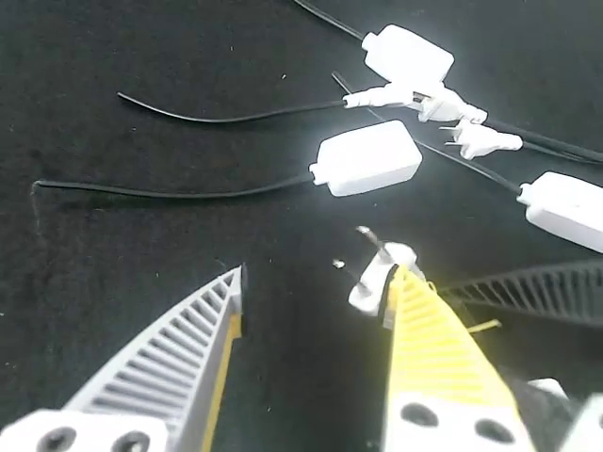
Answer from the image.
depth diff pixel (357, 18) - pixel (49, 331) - 12.2 cm
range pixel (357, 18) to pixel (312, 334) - 21.7 cm
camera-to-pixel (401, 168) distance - 21.6 cm
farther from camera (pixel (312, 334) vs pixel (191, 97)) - Pixel (191, 97)
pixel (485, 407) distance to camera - 6.9 cm
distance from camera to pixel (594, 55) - 32.0 cm
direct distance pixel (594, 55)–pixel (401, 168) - 22.3 cm
